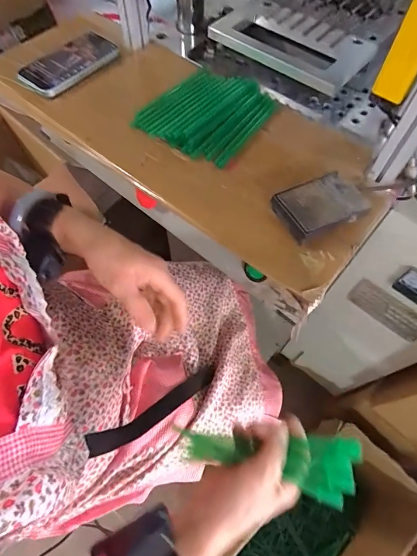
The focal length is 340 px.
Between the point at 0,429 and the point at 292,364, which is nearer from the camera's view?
the point at 0,429

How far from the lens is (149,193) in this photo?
0.442 metres

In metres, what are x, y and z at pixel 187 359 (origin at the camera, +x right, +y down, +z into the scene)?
(-0.035, 0.134, 0.555)

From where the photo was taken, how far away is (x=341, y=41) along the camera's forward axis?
1.707 feet

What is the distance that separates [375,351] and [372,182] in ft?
1.600

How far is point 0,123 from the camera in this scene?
78.0 cm

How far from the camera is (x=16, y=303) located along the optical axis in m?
0.276

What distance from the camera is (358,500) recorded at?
40.58 inches

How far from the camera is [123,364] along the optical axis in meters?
0.434

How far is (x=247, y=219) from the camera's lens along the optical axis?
0.421 m

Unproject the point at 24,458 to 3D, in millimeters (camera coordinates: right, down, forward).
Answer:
(-122, 119, 222)

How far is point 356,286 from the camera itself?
675mm

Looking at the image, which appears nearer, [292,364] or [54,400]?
[54,400]

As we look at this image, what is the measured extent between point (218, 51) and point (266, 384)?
604 mm

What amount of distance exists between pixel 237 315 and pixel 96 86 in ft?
1.503

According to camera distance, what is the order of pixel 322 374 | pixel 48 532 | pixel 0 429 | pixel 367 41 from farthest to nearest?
pixel 322 374, pixel 367 41, pixel 48 532, pixel 0 429

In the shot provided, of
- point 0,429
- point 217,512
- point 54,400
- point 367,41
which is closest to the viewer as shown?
point 0,429

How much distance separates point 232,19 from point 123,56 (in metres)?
0.191

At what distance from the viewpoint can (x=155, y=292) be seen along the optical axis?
14.78 inches

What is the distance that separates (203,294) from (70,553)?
20.58 inches

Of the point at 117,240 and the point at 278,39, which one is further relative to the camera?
the point at 278,39

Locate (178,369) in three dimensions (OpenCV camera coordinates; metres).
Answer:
(-0.047, 0.144, 0.524)

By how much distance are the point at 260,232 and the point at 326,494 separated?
27.6 centimetres
